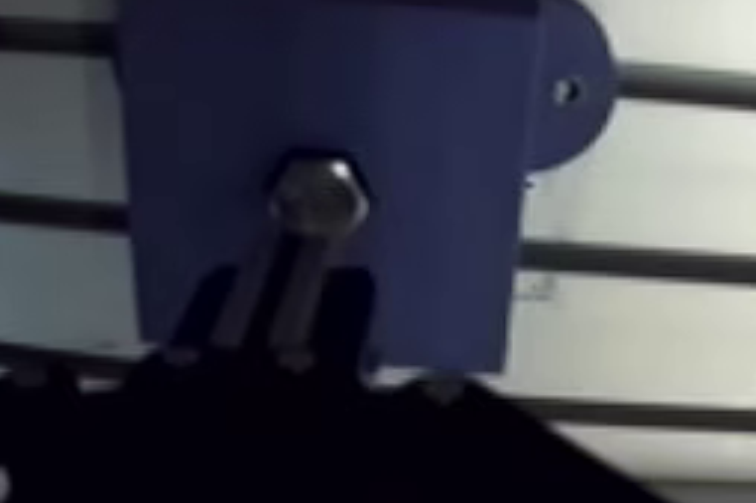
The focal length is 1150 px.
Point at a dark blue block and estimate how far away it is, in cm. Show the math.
Pixel: (328, 34)
Opposite edges: (126, 122), (524, 146)
Apparent size = √((524 − 126)² + (146 − 122)²) = 399 px
Real size ≈ 7.2 cm
Depth = focal length × real size / apparent size = 1150 × 7.2 / 399 = 20.8 cm
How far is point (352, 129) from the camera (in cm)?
20.2
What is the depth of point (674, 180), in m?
0.284
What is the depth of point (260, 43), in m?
0.194
